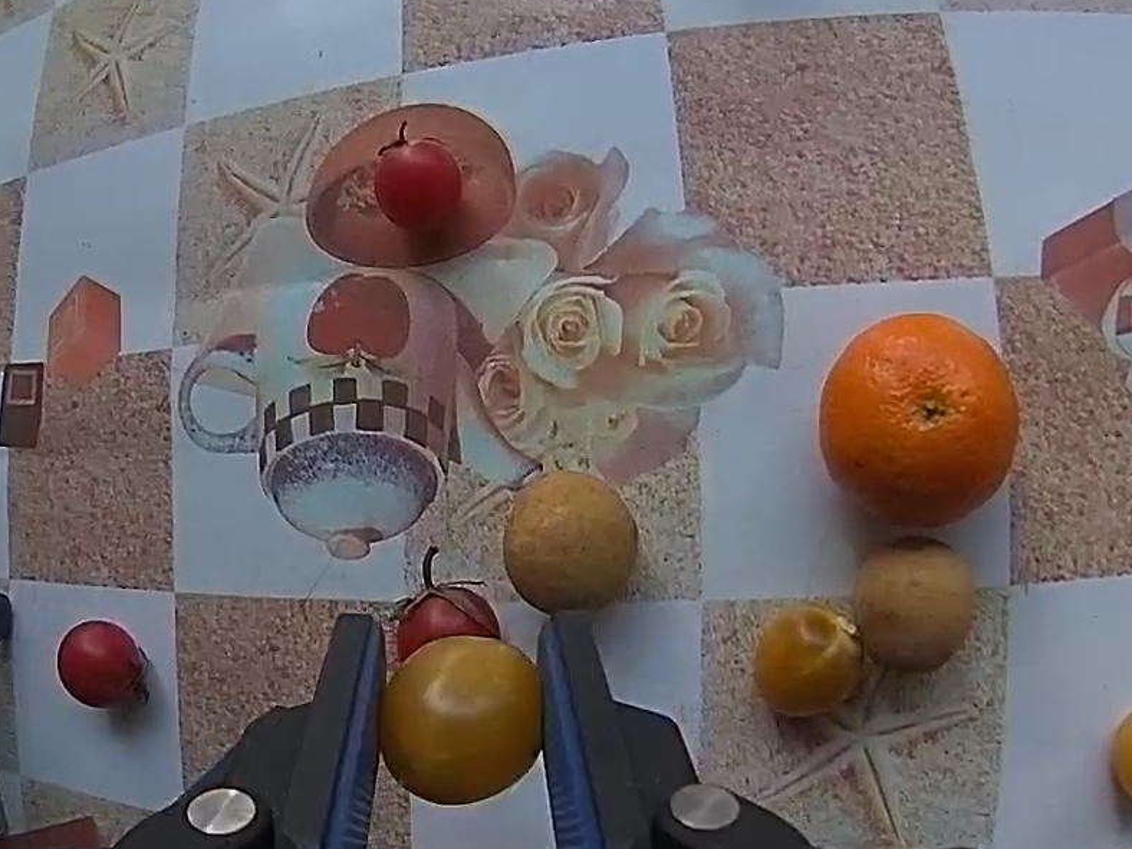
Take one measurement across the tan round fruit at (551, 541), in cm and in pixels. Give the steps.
True span ≈ 2.5 cm
Endpoints: (504, 541), (637, 541)
Apparent span = 637 - 504 = 133 px
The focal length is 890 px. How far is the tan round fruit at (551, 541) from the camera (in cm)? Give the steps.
Distance = focal length * true span / apparent span = 890 * 2.5 / 133 = 16.7 cm
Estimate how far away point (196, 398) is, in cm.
22.1
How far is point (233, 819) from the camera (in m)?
0.076
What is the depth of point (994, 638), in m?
0.153
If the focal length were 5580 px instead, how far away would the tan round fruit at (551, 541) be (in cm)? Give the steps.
Distance = focal length * true span / apparent span = 5580 * 2.5 / 133 = 104.9 cm
